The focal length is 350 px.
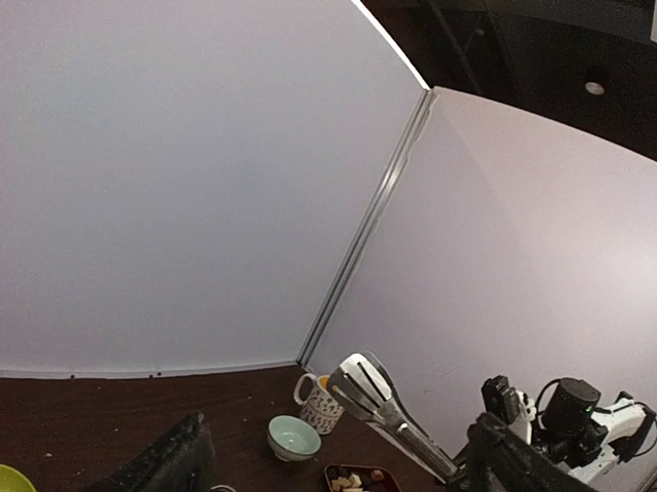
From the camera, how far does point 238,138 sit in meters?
0.626

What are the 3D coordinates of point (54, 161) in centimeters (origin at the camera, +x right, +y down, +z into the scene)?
(-43.3, -14.5, 39.3)

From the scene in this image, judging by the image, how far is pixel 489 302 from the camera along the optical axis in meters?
0.798

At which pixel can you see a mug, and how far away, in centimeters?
(320,402), 71.1 centimeters

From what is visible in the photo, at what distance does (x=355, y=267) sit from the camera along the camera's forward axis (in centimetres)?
104.2

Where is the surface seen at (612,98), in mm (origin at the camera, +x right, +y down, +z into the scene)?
(2163, -1241, 1939)

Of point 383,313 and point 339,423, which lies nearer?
point 339,423

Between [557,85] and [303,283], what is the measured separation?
284.0cm

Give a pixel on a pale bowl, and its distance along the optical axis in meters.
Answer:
(294, 438), 0.632 meters

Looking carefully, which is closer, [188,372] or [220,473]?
[220,473]

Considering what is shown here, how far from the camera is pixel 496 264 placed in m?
0.802

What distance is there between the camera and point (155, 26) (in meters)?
0.416

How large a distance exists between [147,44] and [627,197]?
1.033m

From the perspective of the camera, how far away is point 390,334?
942 millimetres

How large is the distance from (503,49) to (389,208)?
2384 millimetres

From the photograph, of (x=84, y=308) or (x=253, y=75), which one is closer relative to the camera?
(x=84, y=308)

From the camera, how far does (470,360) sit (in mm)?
800

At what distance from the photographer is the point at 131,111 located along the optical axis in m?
0.456

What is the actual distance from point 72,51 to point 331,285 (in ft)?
2.887
